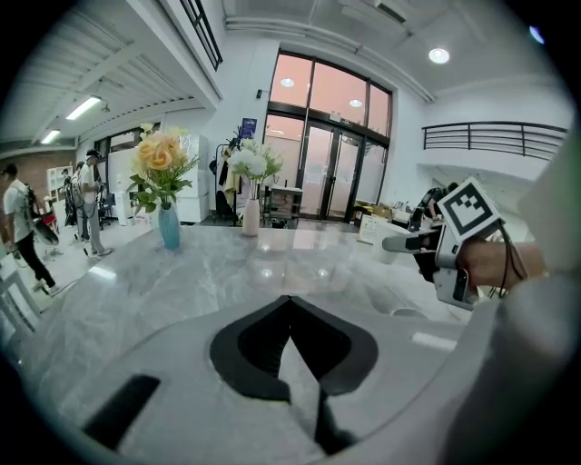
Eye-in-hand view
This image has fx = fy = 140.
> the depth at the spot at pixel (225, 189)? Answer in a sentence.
The camera sees the spot at pixel (225, 189) at a depth of 1978 millimeters.
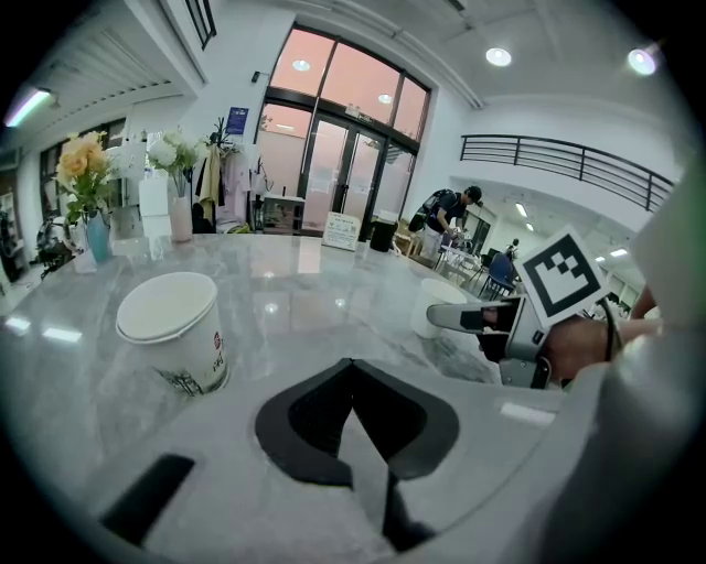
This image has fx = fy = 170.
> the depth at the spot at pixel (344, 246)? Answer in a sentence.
The camera sees the spot at pixel (344, 246) at a depth of 557 millimeters.
